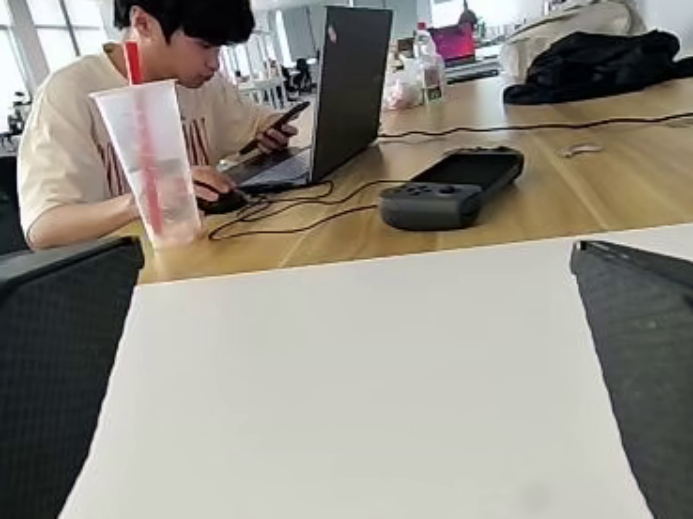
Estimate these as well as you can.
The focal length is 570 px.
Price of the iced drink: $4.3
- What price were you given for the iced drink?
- $4.3
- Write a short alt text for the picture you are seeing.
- A person checks a phone while sitting at a shared table in a bright room.
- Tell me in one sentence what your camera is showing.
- A dark-haired person in a cream T-shirt looks at a phone beside an open laptop on a wooden table, with a plastic cup and a dark handheld device nearby.
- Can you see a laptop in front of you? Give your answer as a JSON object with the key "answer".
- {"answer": "yes"}
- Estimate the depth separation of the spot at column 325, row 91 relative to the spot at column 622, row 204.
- The spot at column 325, row 91 is 26.5 cm farther back.
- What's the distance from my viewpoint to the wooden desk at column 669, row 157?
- 57.9 cm, roughly.
